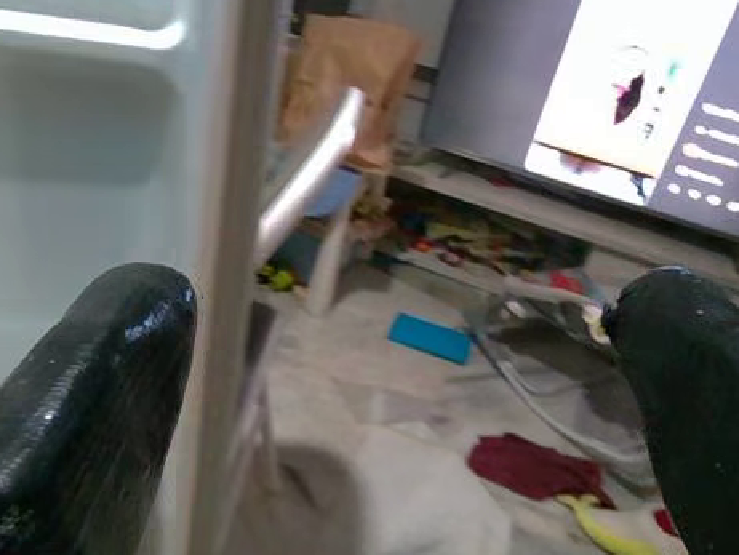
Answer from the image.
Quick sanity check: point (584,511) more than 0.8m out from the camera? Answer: yes
